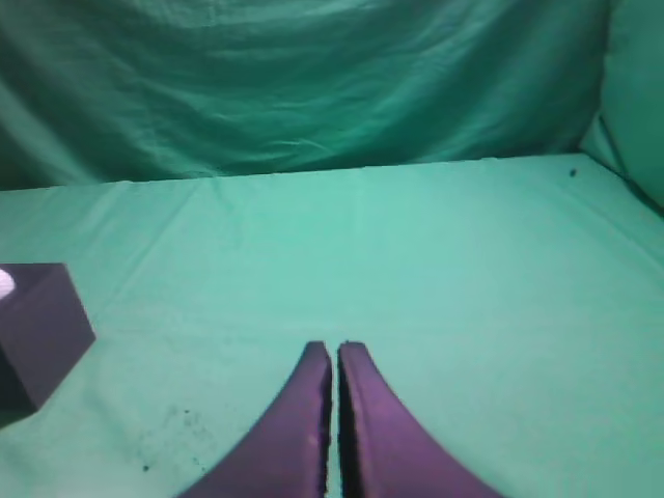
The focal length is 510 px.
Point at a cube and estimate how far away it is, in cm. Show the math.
Location: (37, 332)
Edges: (47, 264), (47, 398)
Size in the image = 398 - 264 = 134 px
True size: about 10.1 cm
Distance from the camera = focal length * true size / size in the image = 510 * 10.1 / 134 = 38.4 cm
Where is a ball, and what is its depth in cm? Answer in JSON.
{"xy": [5, 282], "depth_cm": 37.3}
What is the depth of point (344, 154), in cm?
68.5
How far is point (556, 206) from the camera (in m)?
0.53
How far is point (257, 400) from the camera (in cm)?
35.5
